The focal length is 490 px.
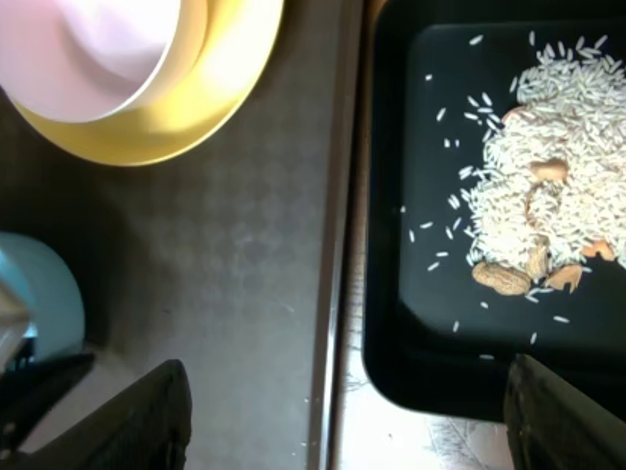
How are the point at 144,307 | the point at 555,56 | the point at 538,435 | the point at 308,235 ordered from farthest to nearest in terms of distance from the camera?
the point at 144,307
the point at 308,235
the point at 555,56
the point at 538,435

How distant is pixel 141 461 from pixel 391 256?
0.594 feet

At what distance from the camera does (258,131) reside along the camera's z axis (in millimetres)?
263

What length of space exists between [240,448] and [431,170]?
198 millimetres

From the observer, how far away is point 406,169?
0.797 feet

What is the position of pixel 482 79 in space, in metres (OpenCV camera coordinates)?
(0.080, -0.073, 0.225)

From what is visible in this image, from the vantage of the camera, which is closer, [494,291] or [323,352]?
[494,291]

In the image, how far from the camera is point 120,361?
316 mm

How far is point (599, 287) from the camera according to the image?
22.4 cm

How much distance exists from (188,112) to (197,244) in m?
0.074

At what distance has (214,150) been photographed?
27.3 cm

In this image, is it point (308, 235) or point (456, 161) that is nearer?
point (456, 161)

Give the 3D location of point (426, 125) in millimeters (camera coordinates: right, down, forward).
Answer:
(56, -54, 237)

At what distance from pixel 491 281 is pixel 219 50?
18.1 centimetres

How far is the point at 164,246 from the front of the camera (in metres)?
0.293

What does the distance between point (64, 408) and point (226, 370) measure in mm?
127

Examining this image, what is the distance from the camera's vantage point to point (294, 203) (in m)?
0.264

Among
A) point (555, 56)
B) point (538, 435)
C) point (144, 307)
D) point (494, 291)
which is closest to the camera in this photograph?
point (538, 435)

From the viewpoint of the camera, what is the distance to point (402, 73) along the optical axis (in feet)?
0.766

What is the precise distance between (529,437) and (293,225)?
0.196 meters

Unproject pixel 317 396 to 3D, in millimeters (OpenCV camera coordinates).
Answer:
(3, 90, 277)

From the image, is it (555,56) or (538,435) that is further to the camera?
(555,56)

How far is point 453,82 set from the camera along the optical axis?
23.0 centimetres
